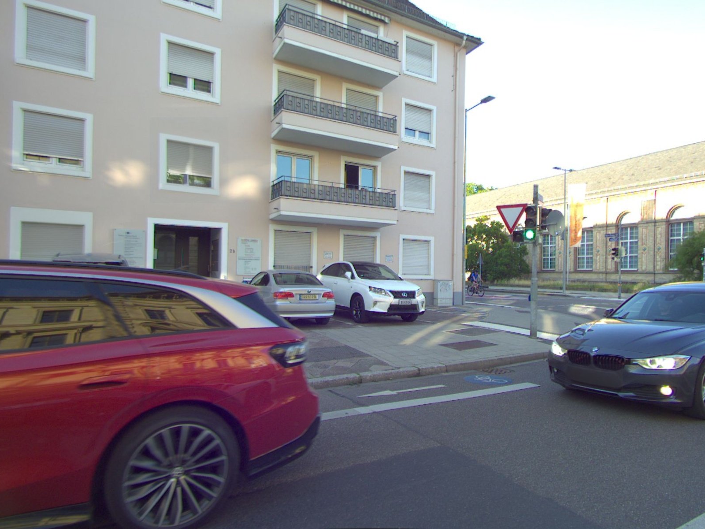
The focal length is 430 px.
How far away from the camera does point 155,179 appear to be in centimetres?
1334

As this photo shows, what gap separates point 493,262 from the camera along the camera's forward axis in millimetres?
52379

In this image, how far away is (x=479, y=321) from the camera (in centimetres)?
1199

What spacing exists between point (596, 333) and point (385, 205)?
11.0 metres

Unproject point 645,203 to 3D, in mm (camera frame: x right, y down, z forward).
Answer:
(28385, -5630, 40622)

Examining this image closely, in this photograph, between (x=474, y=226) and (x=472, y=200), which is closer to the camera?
(x=474, y=226)

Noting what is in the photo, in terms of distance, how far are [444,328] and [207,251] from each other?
30.5 feet

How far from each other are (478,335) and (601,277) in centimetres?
4186

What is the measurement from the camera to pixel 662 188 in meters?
39.4

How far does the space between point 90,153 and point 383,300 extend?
9.14 metres

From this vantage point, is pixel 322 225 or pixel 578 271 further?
pixel 578 271

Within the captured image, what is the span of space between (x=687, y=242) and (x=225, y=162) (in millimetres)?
35965

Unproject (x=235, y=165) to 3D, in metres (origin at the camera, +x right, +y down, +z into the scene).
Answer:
(-3.84, -3.11, 14.47)

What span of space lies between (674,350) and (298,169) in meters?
15.5

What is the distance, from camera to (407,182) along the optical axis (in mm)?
17749

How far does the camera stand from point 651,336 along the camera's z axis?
490 centimetres

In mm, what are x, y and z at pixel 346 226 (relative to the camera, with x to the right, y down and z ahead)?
(-193, -1375, 16397)

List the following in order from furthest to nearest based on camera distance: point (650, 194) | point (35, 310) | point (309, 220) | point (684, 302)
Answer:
1. point (650, 194)
2. point (309, 220)
3. point (684, 302)
4. point (35, 310)

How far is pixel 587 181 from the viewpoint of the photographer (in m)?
48.9

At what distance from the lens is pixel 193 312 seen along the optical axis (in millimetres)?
3038

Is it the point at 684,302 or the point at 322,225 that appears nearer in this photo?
the point at 684,302

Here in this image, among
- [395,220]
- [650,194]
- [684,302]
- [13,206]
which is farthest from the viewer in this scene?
[650,194]

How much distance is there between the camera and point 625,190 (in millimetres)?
42535
